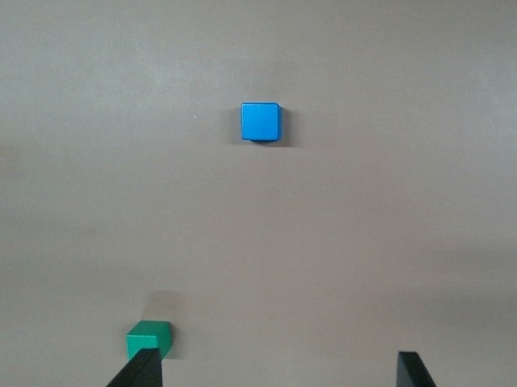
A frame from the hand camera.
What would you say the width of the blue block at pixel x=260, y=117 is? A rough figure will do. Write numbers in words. five centimetres
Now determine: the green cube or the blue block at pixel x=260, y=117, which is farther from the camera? the green cube
